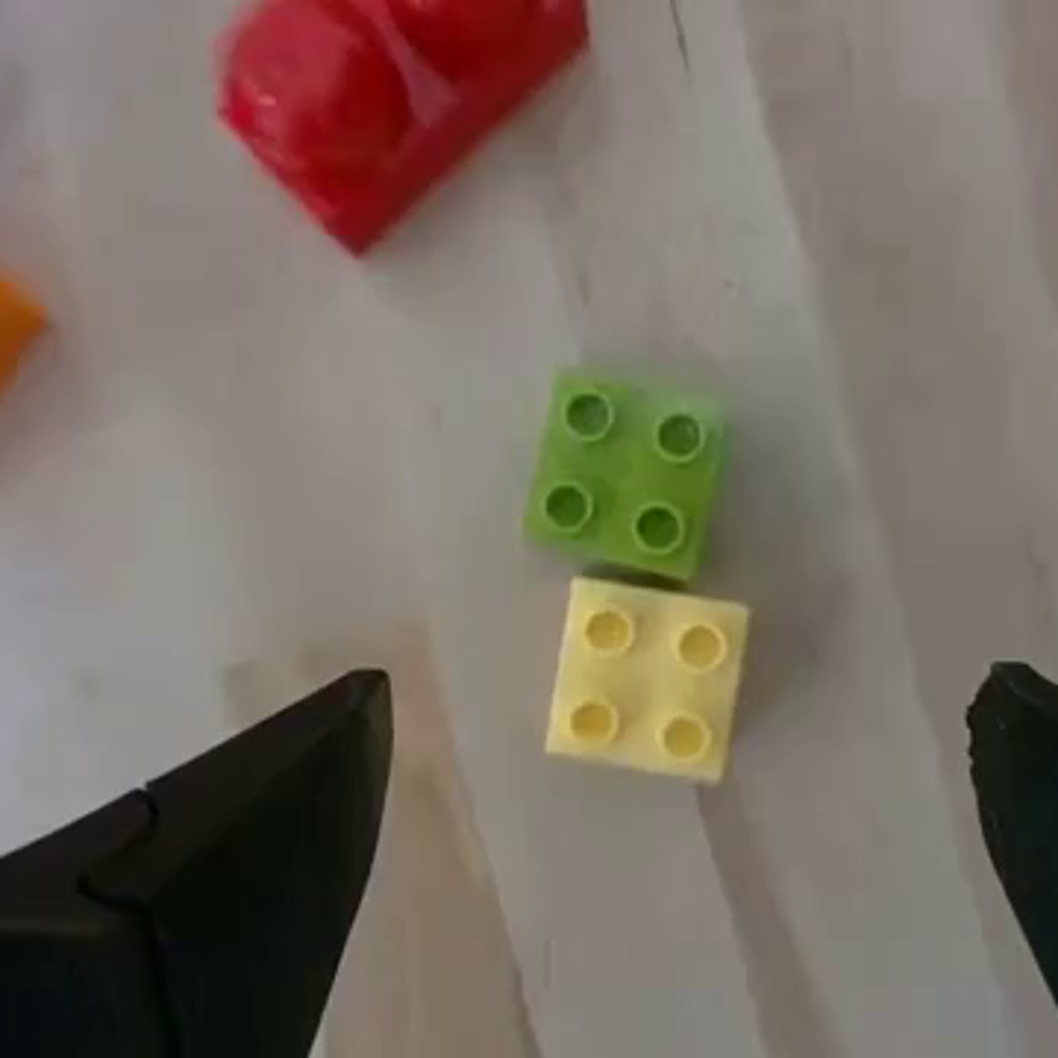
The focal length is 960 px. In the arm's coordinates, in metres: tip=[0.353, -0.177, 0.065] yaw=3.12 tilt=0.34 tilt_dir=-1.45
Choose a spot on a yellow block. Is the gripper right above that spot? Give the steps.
Yellow block: pixel (650, 662)
Going straight down, the gripper lands at: (666, 643)
Offset right in the image ≈ -0.003 m
Offset up in the image ≈ -0.003 m
Image right, in the arm's axes = (cos(yaw), sin(yaw)) = (cos(3.12), sin(3.12)) = (-1.000, 0.022)
Image up, in the arm's axes = (-sin(yaw), cos(yaw)) = (-0.022, -1.000)
Move = offset right × image right + offset up × image up = -0.003 × (-1.000, 0.022) + (-0.003) × (-0.022, -1.000) = (0.003, 0.003) m
Target = tip + move = (0.353, -0.177) + (0.003, 0.003) = (0.356, -0.174) m
Length of the move = √(0.003² + 0.003²) = 0.004 m
Lined up (within 0.02 m)? 0.004 < 0.02, so yes
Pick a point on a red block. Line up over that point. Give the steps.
Red block: pixel (368, 83)
Going straight down, the gripper lands at: (666, 643)
Offset right in the image ≈ -0.049 m
Offset up in the image ≈ 0.093 m
Image right, in the arm's axes = (cos(yaw), sin(yaw)) = (cos(3.12), sin(3.12)) = (-1.000, 0.022)
Image up, in the arm's axes = (-sin(yaw), cos(yaw)) = (-0.022, -1.000)
Move = offset right × image right + offset up × image up = -0.049 × (-1.000, 0.022) + 0.093 × (-0.022, -1.000) = (0.047, -0.094) m
Target = tip + move = (0.353, -0.177) + (0.047, -0.094) = (0.400, -0.271) m
Length of the move = √(0.047² + (-0.094)²) = 0.105 m
Already lined up (within 0.02 m)? 0.105 ≥ 0.02, so no
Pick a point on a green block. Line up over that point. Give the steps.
Green block: pixel (630, 456)
Going straight down, the gripper lands at: (666, 643)
Offset right in the image ≈ -0.007 m
Offset up in the image ≈ 0.033 m
Image right, in the arm's axes = (cos(yaw), sin(yaw)) = (cos(3.12), sin(3.12)) = (-1.000, 0.022)
Image up, in the arm's axes = (-sin(yaw), cos(yaw)) = (-0.022, -1.000)
Move = offset right × image right + offset up × image up = -0.007 × (-1.000, 0.022) + 0.033 × (-0.022, -1.000) = (0.006, -0.033) m
Target = tip + move = (0.353, -0.177) + (0.006, -0.033) = (0.359, -0.210) m
Length of the move = √(0.006² + (-0.033)²) = 0.034 m
Already lined up (within 0.02 m)? 0.034 ≥ 0.02, so no
